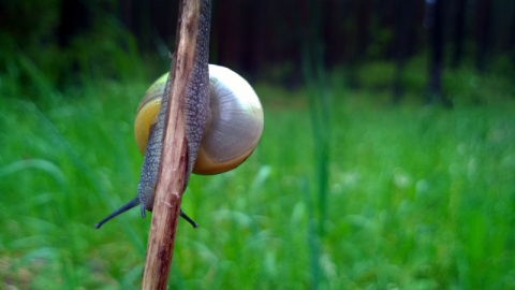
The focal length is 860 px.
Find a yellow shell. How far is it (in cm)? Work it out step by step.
Pixel: (222, 122)
Edge pixels: (137, 114), (262, 125)
Apparent span = √((262 - 137)² + (125 - 114)²) = 125 px
Real span ≈ 2.1 cm
Distance = focal length × real span / apparent span = 860 × 2.1 / 125 = 14.4 cm
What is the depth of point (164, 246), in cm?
12.1
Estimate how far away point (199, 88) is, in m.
0.137
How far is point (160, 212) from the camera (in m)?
0.122
